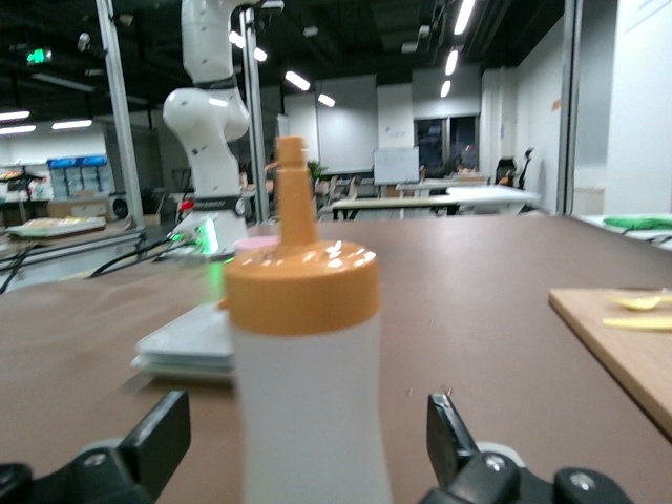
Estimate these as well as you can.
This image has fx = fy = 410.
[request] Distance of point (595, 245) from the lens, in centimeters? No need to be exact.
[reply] 94 centimeters.
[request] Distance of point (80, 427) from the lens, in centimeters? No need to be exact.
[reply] 32 centimeters.
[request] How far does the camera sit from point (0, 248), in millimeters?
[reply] 1374 millimeters.
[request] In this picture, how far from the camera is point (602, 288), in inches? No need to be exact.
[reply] 24 inches.
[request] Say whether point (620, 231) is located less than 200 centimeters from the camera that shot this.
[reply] Yes.
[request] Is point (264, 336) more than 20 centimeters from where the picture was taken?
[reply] No.
